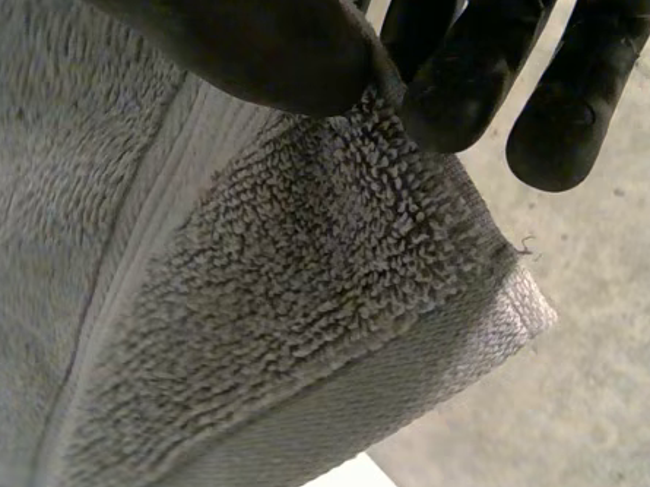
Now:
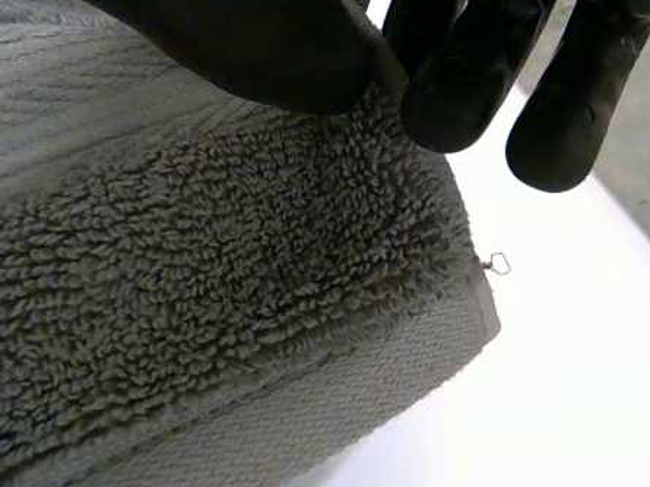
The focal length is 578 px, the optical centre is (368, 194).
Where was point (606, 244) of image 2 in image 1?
[341, 482]
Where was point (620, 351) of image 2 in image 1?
out of view
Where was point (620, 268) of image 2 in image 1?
out of view
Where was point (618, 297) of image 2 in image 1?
out of view
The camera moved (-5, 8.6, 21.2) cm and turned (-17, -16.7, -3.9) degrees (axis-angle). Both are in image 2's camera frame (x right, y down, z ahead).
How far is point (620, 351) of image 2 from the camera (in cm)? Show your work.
Match in image 1: out of view, so can't triangulate
Depth by eye ≈ 42.1 cm
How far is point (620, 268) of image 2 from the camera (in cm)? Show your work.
Match in image 1: out of view, so can't triangulate
Depth by eye ≈ 48.5 cm
